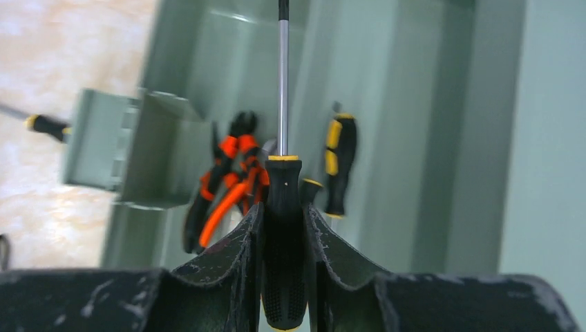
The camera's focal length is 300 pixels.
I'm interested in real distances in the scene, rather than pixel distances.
What is the Euclidean distance between point <208, 63> and point <549, 79>? Round it. Say it as you would aloud. Thirteen inches.
Compare the depth of point <549, 79> and point <17, 171>; which is closer to the camera? Point <549, 79>.
In terms of distance to the camera, which is greater: point <381, 212> or point <206, 34>? Point <206, 34>.
Given point <208, 63> and point <314, 258>, return the one closer to the camera. Point <314, 258>.
So how far away from us is point <358, 44> in this picture? Round it. Say it as you would aloud. Eleven inches.
How far apart, point to point, are point <358, 44> and point <314, 258>? Round it. Say it as you would aloud. Nine inches.
Distance of point <381, 212> relative to point <206, 34>? Round it. Say it as you would aloud. Twelve inches.
